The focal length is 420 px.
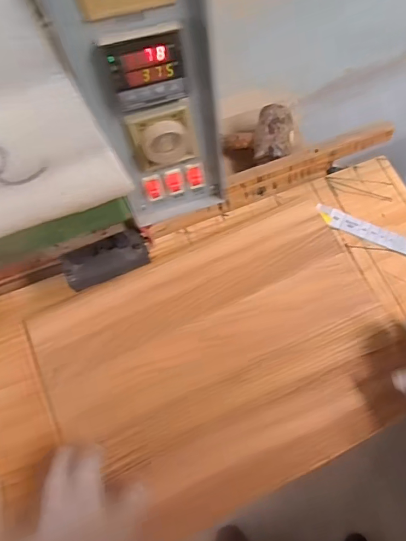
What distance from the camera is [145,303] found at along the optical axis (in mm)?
576

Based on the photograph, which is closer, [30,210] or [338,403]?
[30,210]

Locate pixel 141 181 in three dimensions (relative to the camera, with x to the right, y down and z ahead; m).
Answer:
(-0.046, -0.072, 0.365)

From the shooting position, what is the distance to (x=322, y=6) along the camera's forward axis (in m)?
1.58

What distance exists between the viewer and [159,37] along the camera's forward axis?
260 mm

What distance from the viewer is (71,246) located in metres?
0.46

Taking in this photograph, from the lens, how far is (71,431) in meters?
0.53

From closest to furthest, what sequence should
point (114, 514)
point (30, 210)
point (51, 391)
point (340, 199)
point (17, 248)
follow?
1. point (30, 210)
2. point (17, 248)
3. point (114, 514)
4. point (51, 391)
5. point (340, 199)

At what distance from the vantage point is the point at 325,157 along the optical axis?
0.62 metres

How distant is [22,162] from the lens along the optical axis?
290mm

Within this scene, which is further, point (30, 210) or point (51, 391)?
point (51, 391)

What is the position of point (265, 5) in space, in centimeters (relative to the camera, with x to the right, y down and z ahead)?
(24.8, -96.3, 158.3)

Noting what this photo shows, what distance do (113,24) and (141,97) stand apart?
1.78 inches

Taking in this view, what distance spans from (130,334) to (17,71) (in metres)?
0.37

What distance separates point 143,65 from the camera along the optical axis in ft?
0.89

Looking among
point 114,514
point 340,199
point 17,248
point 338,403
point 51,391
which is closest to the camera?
point 17,248

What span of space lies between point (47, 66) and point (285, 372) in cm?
39.4

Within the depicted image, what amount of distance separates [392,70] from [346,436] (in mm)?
1247

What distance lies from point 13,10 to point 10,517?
51.1 cm

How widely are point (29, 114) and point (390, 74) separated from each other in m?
1.35

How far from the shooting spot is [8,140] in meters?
0.28

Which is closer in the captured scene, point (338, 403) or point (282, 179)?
point (338, 403)

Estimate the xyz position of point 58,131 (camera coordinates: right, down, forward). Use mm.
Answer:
(-85, -84, 282)
